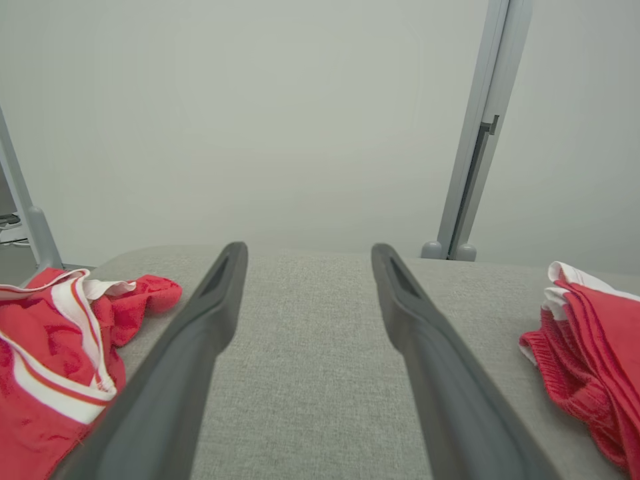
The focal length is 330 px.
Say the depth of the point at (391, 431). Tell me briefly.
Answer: 0.203 meters, roughly.
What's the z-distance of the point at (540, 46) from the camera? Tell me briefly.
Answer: 0.512 meters.
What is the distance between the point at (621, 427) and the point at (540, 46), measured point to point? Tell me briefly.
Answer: That's roughly 0.575 meters.
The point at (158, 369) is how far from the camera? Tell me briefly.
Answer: About 0.063 meters from the camera.
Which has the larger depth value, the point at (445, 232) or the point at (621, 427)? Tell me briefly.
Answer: The point at (445, 232) is deeper.
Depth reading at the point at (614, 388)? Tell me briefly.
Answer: Estimated at 0.180 meters.
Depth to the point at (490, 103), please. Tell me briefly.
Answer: It's 0.569 meters away.
